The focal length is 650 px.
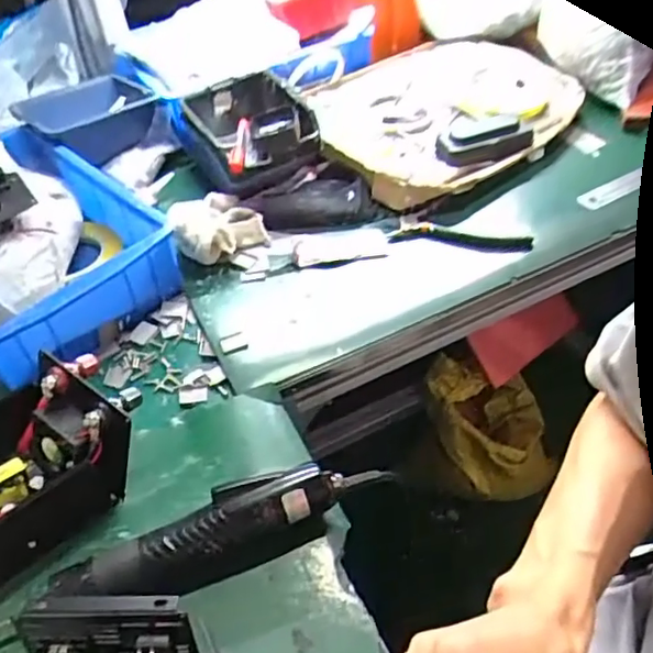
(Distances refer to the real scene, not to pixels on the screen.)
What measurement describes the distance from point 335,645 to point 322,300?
30.4 centimetres

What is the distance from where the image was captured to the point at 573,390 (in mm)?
1191

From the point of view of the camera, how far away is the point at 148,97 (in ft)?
2.424

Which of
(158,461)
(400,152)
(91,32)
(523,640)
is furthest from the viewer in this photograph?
(91,32)

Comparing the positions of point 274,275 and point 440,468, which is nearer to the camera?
point 274,275

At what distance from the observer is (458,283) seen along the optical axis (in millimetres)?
633

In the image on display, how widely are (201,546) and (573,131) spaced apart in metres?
0.584

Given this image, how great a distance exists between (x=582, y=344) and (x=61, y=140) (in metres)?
0.911

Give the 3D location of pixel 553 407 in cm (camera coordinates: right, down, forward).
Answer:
(41.4, 14.7, 119.4)

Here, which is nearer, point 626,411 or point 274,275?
point 626,411

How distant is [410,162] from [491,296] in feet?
0.620

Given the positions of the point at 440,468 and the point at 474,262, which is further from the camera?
the point at 440,468

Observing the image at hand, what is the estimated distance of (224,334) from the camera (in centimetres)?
59.6

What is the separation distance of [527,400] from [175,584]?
34.56 inches

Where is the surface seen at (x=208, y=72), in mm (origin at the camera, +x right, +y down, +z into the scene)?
(-177, -381, 980)

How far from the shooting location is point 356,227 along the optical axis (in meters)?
0.683

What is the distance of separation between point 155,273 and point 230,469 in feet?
0.677

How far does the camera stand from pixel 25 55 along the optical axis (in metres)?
0.844

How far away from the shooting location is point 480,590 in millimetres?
1200

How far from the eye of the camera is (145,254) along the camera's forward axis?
58.3 centimetres

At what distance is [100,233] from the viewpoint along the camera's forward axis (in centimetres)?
70.0

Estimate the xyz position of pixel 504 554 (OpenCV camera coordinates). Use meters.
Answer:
(0.325, 0.418, 1.199)

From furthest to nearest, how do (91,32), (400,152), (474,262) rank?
(91,32) > (400,152) > (474,262)
